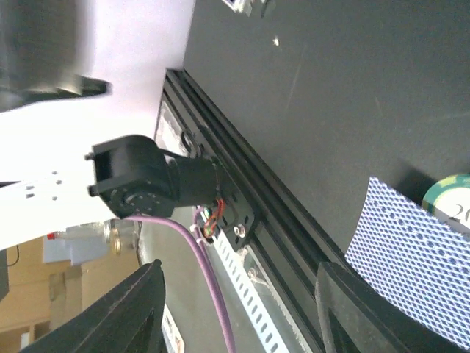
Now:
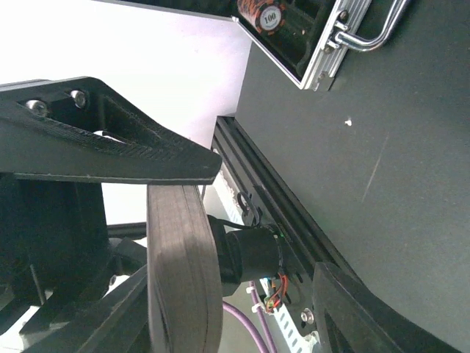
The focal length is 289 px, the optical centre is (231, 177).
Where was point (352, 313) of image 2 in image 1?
on the gripper
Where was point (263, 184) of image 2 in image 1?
[206, 124]
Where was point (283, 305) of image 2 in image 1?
[221, 231]
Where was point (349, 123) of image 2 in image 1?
[276, 42]
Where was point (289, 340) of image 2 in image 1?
[226, 263]
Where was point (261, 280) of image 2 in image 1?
[201, 212]
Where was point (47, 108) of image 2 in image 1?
out of view
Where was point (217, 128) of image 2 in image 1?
[166, 81]
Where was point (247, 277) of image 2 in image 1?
[186, 201]
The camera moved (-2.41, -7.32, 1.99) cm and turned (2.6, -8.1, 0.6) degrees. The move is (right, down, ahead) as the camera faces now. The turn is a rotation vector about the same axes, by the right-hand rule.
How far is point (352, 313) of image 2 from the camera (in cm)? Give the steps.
Same point in image 1: it moves with the camera, so can't triangulate
Depth by eye: about 6.4 cm
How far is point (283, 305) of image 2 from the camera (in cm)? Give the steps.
Same point in image 1: (221, 231)
Lens distortion: small
Corrected for the turn = (221, 231) rotated by (-2.6, 8.1, -0.6) degrees = (263, 245)
Shift in y = 245 - 305 = -60 px
Pixels from centre = 245 - 177 = 68 px
Depth = (focal length * move down - pixels from centre * move ahead) / shift = (289 * (-7.32) - 68 * 1.99) / (-60) = (-2115.48 - 135.32) / (-60) = -2250.8 / (-60) = 37.5 cm
